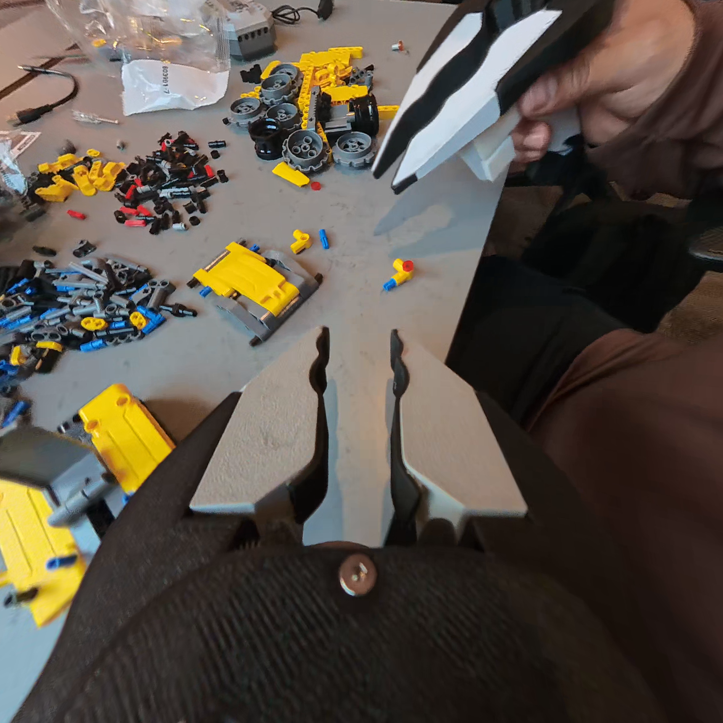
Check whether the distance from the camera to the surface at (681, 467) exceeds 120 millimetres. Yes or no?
Yes.
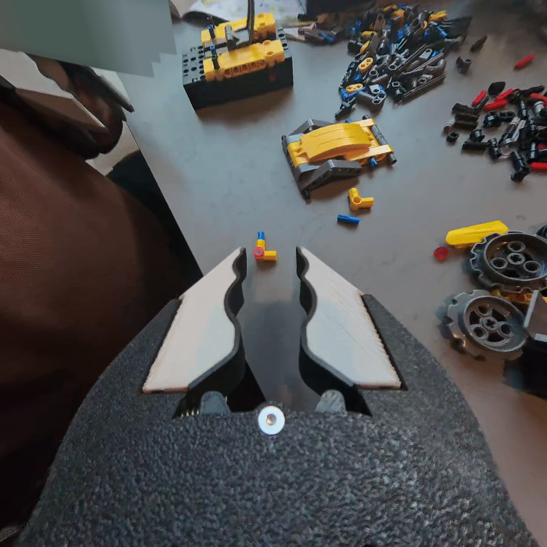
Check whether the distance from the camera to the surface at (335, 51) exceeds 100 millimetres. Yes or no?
Yes.
